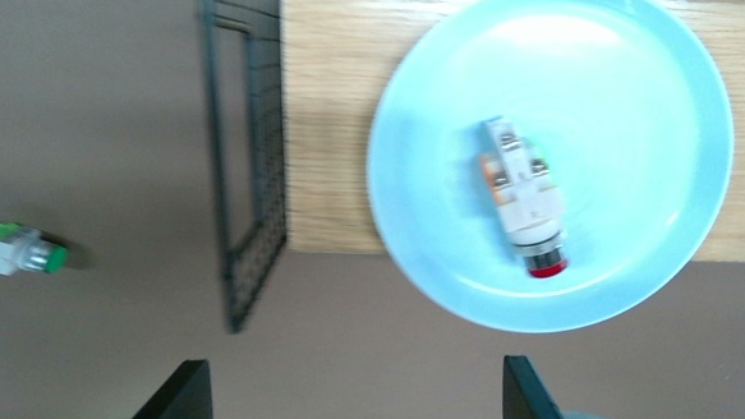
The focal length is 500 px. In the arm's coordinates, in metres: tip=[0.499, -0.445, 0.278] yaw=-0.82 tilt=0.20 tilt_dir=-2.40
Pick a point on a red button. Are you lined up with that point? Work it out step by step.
Red button: at (527, 196)
Spot straight below the gripper: (372, 231)
Gap right in the image: about 0.075 m
Gap up in the image: about 0.033 m
Image right, in the arm's axes = (cos(yaw), sin(yaw)) = (cos(-0.82), sin(-0.82)) = (0.682, -0.731)
Image up, in the arm's axes = (-sin(yaw), cos(yaw)) = (0.731, 0.682)
Move = gap right * image right + gap up * image up = 0.075 * (0.682, -0.731) + 0.033 * (0.731, 0.682) = (0.075, -0.032) m
New position = tip + move = (0.499, -0.445) + (0.075, -0.032) = (0.574, -0.477) m
Distance to move = sqrt(0.075^2 + (-0.032)^2) = 0.082 m
Lined up (within 0.02 m)? 0.082 >= 0.02, so no
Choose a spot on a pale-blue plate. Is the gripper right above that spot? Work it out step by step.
Pale-blue plate: at (617, 61)
Spot straight below the gripper: (372, 231)
Gap right in the image: about 0.127 m
Gap up in the image: about 0.092 m
Image right, in the arm's axes = (cos(yaw), sin(yaw)) = (cos(-0.82), sin(-0.82)) = (0.682, -0.731)
Image up, in the arm's axes = (-sin(yaw), cos(yaw)) = (0.731, 0.682)
Move = gap right * image right + gap up * image up = 0.127 * (0.682, -0.731) + 0.092 * (0.731, 0.682) = (0.154, -0.030) m
New position = tip + move = (0.499, -0.445) + (0.154, -0.030) = (0.653, -0.475) m
Distance to move = sqrt(0.154^2 + (-0.030)^2) = 0.157 m
Lined up (within 0.02 m)? 0.157 >= 0.02, so no
